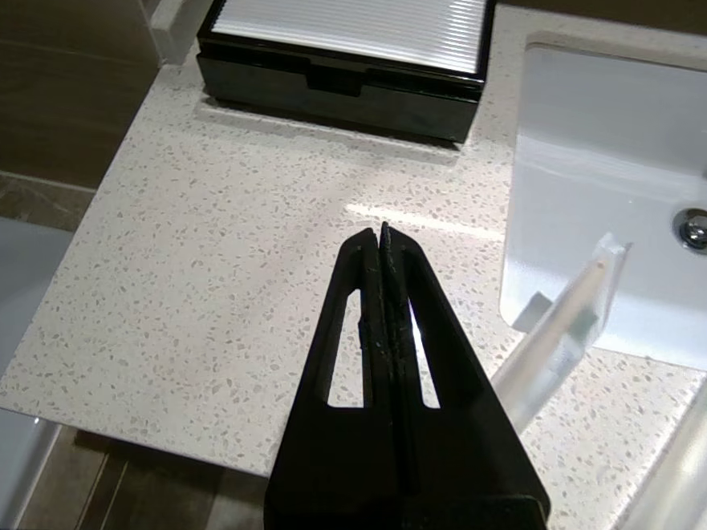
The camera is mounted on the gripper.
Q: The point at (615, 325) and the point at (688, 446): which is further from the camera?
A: the point at (615, 325)
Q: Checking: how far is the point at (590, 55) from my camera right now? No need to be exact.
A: 0.50 meters
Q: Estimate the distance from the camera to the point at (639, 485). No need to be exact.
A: 0.31 meters
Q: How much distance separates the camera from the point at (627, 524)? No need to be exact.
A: 0.30 meters
